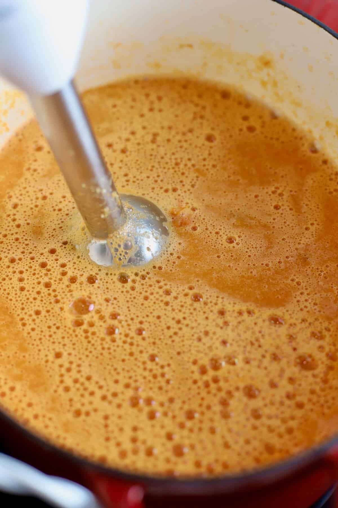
Given the stainless steel blender shaft and the spot at (205, 219), the farther one from the lens is the spot at (205, 219).
Along the camera's viewing axis, the spot at (228, 177) is 86 centimetres out.
In camera coordinates, the spot at (260, 215) has a depth of 83 centimetres.
The straight-line distance between the stainless steel blender shaft at (80, 160) and the spot at (205, 219) is 19 centimetres.
The picture puts the spot at (229, 412) at a depth of 69 centimetres.
Measured point to point, the spot at (229, 412) and the spot at (228, 177) are 27 centimetres apart.
